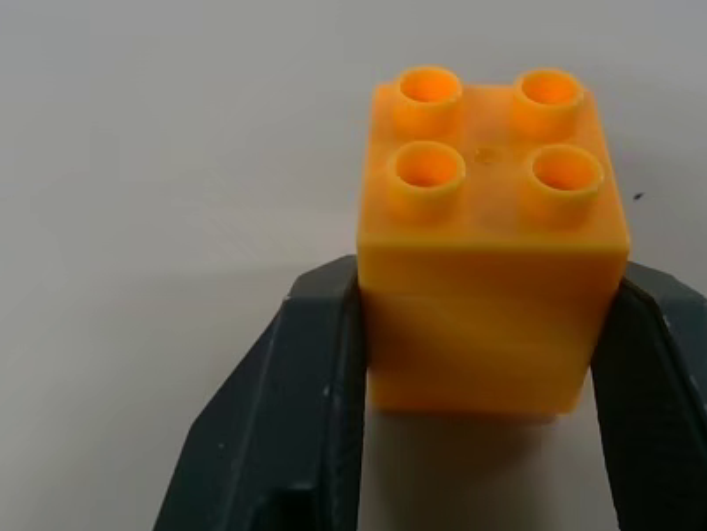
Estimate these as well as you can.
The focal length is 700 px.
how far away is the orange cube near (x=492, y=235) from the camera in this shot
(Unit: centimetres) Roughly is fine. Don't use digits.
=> Eight centimetres.
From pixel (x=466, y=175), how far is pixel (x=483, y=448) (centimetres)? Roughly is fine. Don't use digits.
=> Four centimetres.
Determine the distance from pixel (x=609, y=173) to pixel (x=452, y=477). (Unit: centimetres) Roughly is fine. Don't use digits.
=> Five centimetres.
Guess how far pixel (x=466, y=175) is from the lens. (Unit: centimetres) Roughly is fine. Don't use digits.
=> Nine centimetres.
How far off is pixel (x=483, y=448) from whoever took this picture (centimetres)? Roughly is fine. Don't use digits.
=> Ten centimetres.
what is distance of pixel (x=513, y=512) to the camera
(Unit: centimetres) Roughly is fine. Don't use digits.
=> Nine centimetres.
